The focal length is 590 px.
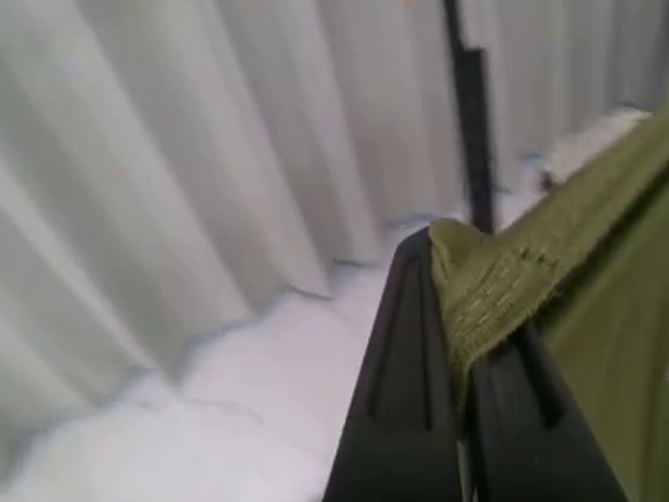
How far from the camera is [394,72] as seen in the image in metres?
1.317

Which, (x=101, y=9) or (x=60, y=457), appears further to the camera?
(x=60, y=457)

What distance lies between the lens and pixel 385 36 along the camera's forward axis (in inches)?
49.99

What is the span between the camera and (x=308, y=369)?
52.27 inches

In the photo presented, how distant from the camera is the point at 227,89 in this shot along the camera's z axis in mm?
1156

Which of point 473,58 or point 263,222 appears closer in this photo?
point 473,58

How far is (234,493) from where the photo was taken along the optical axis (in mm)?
1146

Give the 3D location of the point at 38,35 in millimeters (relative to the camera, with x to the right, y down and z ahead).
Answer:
(-477, -352, 998)

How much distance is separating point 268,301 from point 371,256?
0.284 meters

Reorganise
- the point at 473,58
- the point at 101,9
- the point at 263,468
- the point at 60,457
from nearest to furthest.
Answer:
1. the point at 473,58
2. the point at 101,9
3. the point at 263,468
4. the point at 60,457

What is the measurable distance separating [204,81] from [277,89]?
14.8 centimetres

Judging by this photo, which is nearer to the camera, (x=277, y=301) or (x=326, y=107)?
(x=326, y=107)

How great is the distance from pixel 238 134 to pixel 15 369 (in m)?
0.690

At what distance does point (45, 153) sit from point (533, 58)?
1117 millimetres

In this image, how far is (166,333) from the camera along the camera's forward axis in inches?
53.74

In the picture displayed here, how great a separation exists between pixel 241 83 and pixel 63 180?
37.5 cm

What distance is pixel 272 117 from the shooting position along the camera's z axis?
1.220 metres

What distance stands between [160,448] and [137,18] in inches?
33.84

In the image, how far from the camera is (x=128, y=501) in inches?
47.25

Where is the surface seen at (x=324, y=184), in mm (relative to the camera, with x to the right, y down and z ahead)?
(-16, -155, 1366)

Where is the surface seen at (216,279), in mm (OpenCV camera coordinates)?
(-265, 67, 1377)

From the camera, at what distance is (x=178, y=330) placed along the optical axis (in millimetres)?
1408

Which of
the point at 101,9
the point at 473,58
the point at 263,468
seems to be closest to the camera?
the point at 473,58
